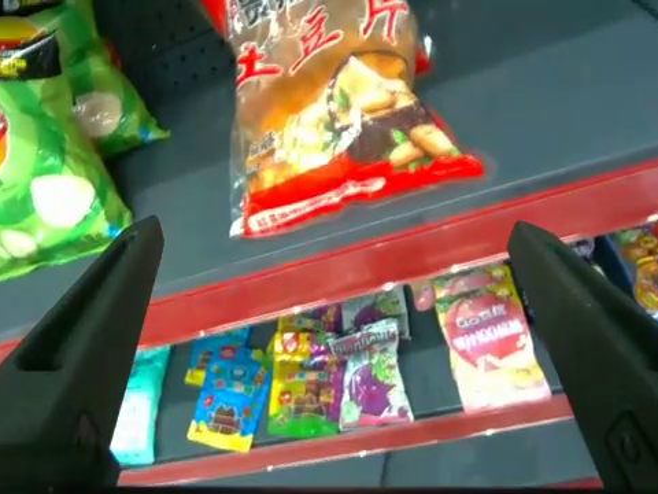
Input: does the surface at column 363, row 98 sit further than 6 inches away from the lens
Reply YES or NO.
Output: YES
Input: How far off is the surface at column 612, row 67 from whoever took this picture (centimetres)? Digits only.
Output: 33.5
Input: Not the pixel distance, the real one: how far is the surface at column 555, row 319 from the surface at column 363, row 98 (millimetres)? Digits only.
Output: 226
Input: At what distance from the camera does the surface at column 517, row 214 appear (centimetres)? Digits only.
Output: 29.3
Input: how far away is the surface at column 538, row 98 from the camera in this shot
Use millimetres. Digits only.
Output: 340
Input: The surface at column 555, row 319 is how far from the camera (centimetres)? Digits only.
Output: 10.4
